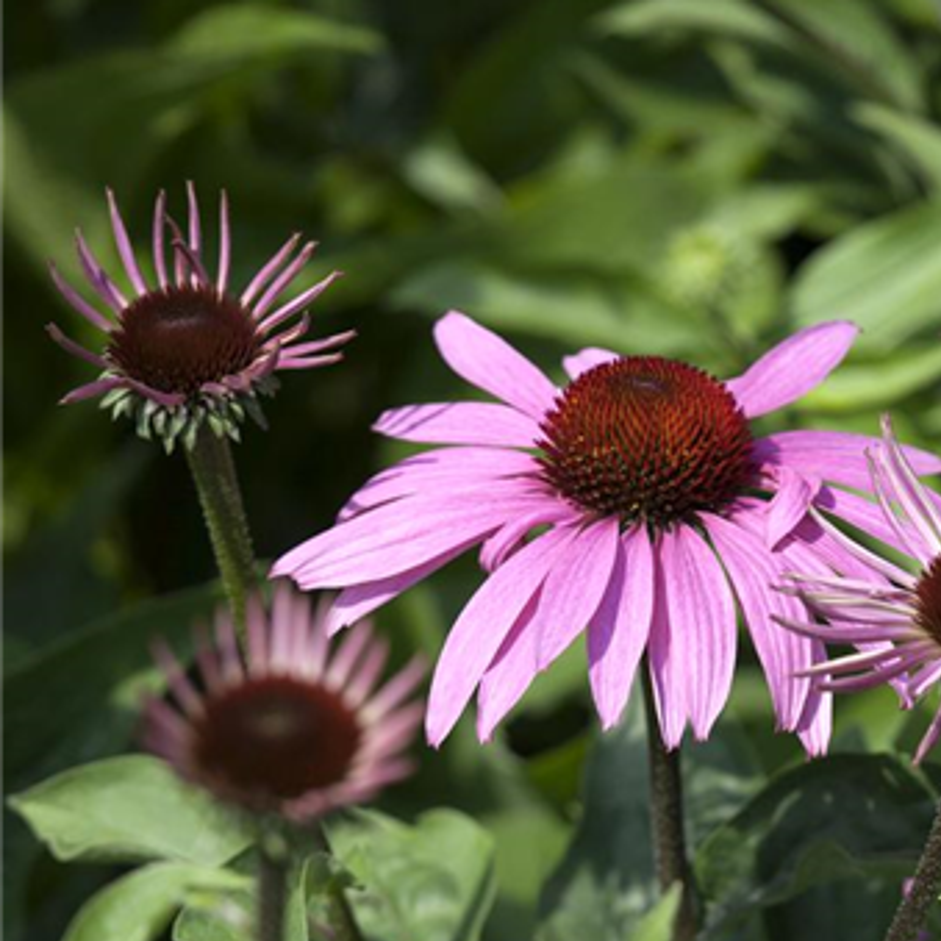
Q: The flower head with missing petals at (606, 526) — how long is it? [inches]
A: Roughly 4.6 inches
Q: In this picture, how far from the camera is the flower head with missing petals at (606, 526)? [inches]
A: Roughly 23.8 inches
